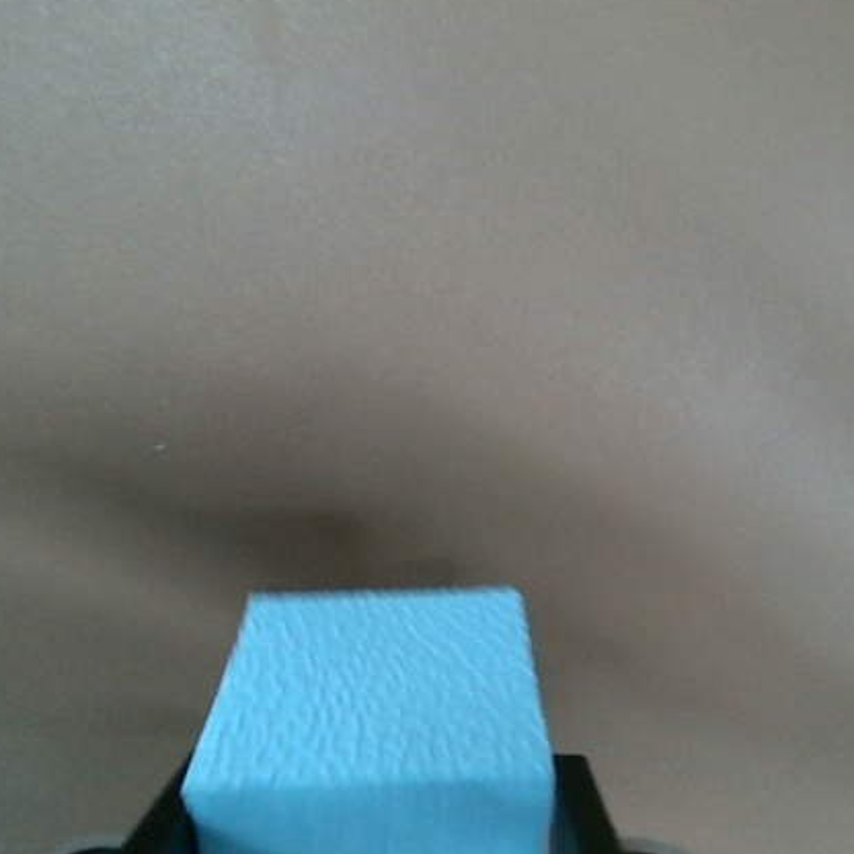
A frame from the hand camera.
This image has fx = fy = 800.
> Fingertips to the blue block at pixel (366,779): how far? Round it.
around 4 cm
